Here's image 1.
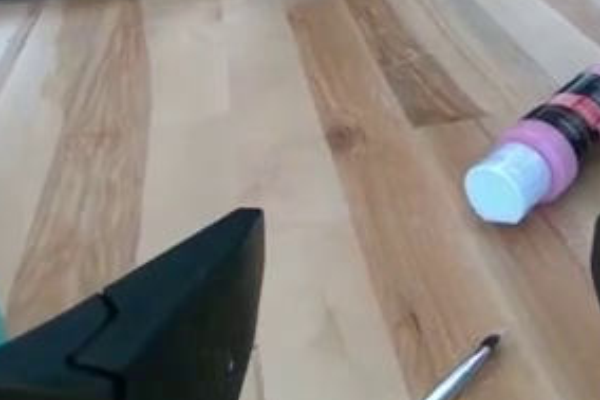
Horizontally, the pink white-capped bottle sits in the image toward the right.
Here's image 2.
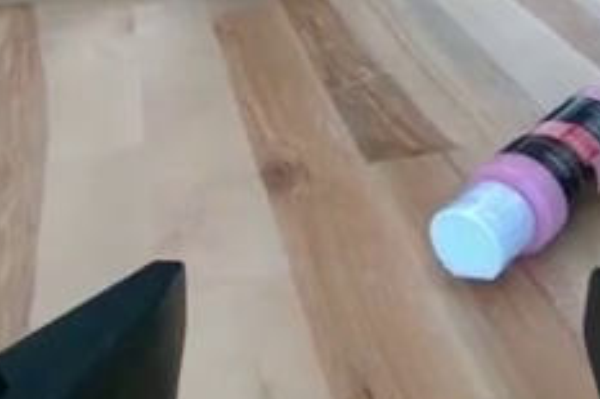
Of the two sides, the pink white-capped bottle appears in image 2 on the right.
